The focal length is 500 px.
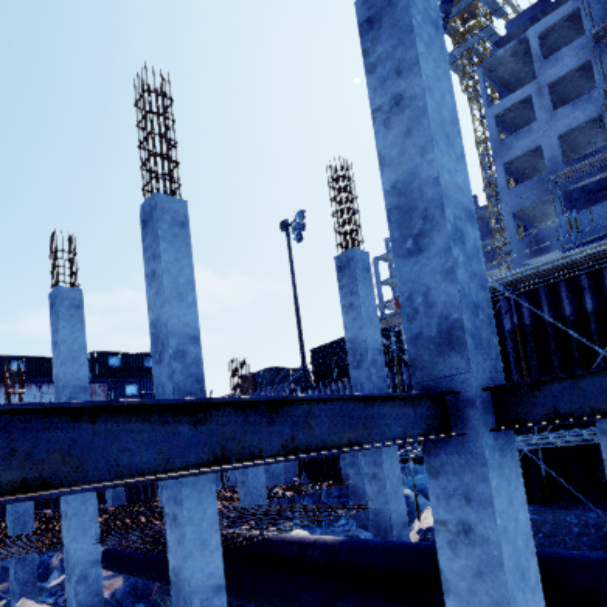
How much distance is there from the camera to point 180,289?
8403 mm

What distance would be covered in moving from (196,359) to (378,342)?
16.4ft

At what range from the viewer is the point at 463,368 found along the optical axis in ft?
13.8

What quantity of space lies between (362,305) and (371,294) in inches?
20.5

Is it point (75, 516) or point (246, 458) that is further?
point (75, 516)

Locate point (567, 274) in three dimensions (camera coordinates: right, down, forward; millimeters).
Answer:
(6660, -651, 12767)

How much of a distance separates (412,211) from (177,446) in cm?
328

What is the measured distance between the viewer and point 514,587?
371 centimetres

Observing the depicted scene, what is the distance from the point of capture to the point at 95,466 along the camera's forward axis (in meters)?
2.14

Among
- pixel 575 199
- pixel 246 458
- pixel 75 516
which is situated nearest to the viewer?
pixel 246 458

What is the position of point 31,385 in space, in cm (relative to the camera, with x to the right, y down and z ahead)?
(-1716, 536, 3102)

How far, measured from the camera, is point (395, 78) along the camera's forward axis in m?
5.16

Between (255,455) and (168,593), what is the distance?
12110mm

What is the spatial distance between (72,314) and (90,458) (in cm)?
1095

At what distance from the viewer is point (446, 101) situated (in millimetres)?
5171

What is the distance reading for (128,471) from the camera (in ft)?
7.30

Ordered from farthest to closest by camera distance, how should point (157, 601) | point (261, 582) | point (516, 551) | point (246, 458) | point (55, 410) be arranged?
point (157, 601)
point (261, 582)
point (516, 551)
point (246, 458)
point (55, 410)

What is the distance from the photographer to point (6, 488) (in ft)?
6.19

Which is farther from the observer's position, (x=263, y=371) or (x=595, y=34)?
(x=263, y=371)

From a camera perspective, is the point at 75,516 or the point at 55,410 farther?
the point at 75,516

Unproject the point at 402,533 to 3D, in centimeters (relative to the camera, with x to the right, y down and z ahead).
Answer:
(222, 515, 1041)

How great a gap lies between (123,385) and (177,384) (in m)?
29.7

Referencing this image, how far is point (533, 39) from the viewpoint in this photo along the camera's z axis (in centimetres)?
3981
